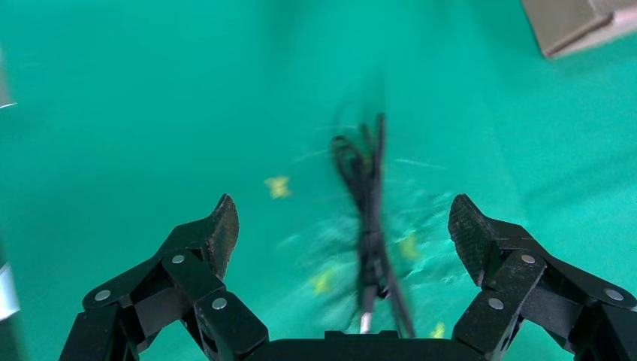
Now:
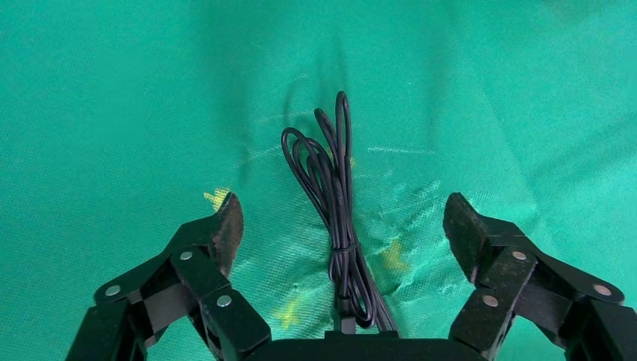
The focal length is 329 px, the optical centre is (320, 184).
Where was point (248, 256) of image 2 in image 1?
[292, 233]
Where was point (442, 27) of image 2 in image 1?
[462, 71]
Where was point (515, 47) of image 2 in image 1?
[520, 92]
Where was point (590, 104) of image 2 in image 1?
[579, 145]
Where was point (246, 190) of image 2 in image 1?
[299, 181]
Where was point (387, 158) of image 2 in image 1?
[410, 169]
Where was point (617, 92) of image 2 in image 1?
[603, 137]
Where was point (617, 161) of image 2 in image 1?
[599, 194]
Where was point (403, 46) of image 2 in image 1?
[431, 83]
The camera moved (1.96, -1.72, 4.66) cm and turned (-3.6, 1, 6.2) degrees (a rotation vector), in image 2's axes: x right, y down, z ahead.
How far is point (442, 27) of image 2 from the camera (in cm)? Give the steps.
In image 1: (462, 71)
Lens distortion: small
Without the rotation = (462, 71) rotated by (3.6, -1, -6.2) degrees = (444, 33)
Shift in y = 33 - 27 = 6 px, too small to triangulate
Depth by eye ~ 19.6 cm
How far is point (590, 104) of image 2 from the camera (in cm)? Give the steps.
In image 1: (579, 145)
Lens distortion: small
Without the rotation = (579, 145) rotated by (3.6, -1, -6.2) degrees = (566, 97)
Shift in x = 566 - 590 = -24 px
Pixels from centre = 566 - 320 = 246 px
Depth = (focal length * move right - pixels from centre * move ahead) / shift = (329 * 1.96 - 246 * 4.66) / (-24) = (644.84 - 1146.36) / (-24) = -501.52 / (-24) = 20.9 cm
